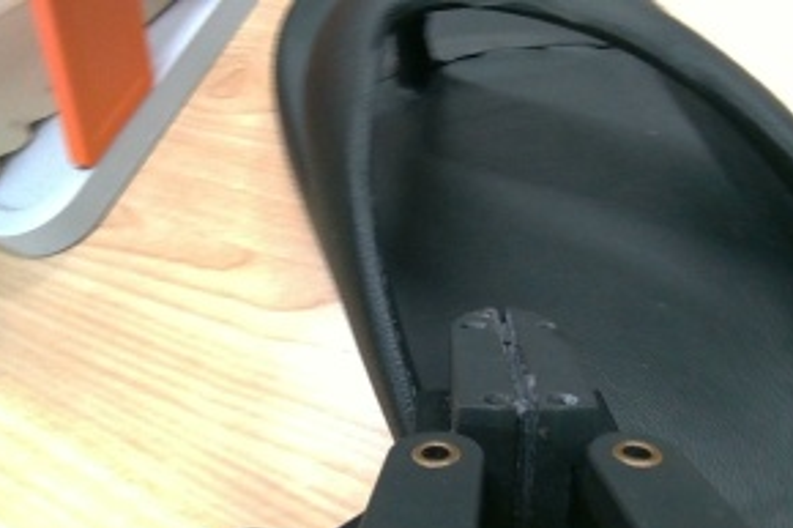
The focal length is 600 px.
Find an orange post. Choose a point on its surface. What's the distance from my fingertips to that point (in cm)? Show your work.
Where the fingertips would meet: at (499, 362), depth ≈ 11.2 cm
Orange post: at (94, 42), depth ≈ 17.4 cm
Forward = object depth − fingertip depth = 17.4 − 11.2 = 6.2 cm
Right of the fingertips ≈ -11.5 cm
Down from the fingertips ≈ -9.1 cm
Distance = √(forward² + right² + down²) = √(6.2² + (-11.5)² + (-9.1)²) = 15.9 cm
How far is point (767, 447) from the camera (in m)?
0.117
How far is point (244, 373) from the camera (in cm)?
16.5
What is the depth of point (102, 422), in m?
0.167
